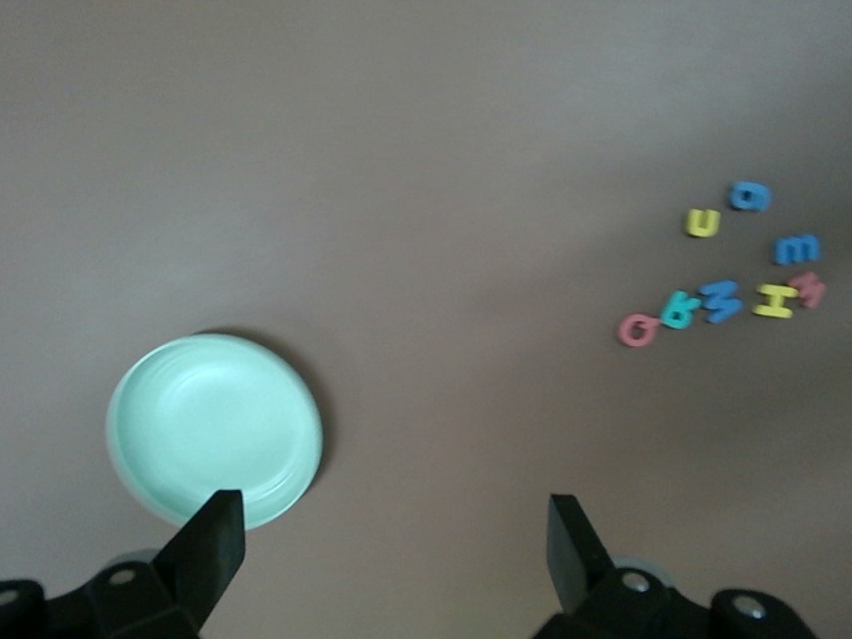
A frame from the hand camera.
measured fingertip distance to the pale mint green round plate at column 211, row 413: 40 centimeters
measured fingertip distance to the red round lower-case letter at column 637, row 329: 40 centimeters
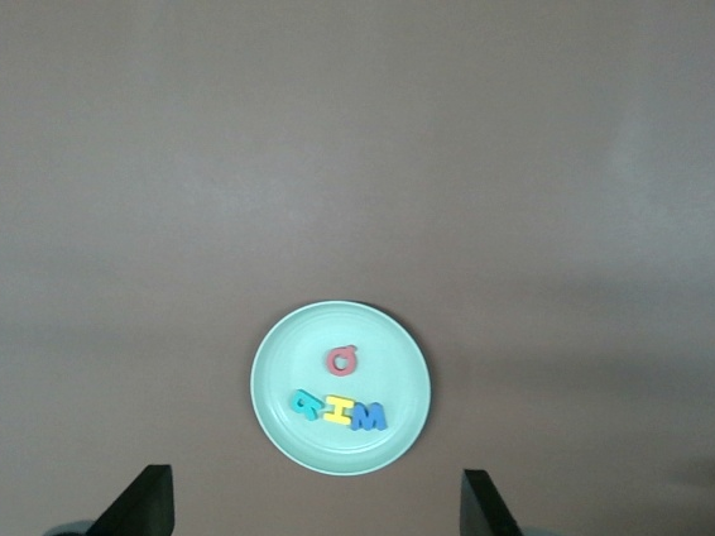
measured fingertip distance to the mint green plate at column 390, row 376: 39 centimeters
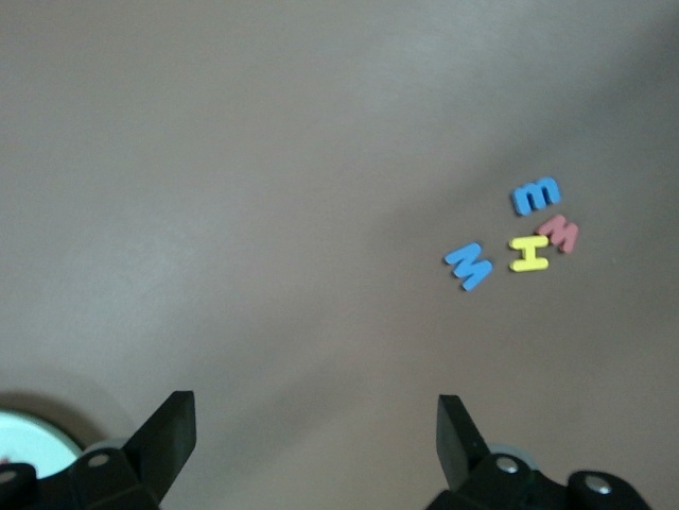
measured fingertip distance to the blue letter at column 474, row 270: 25 centimeters
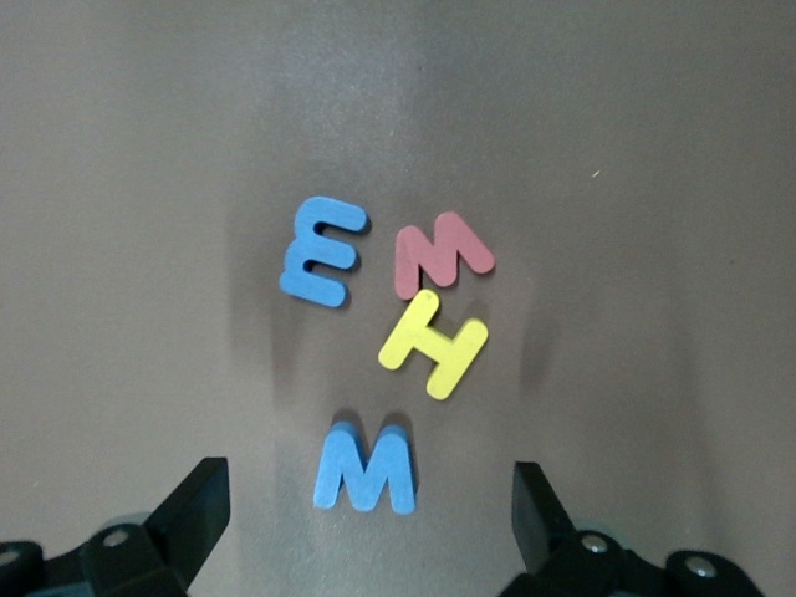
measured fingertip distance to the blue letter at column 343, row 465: 2 centimeters
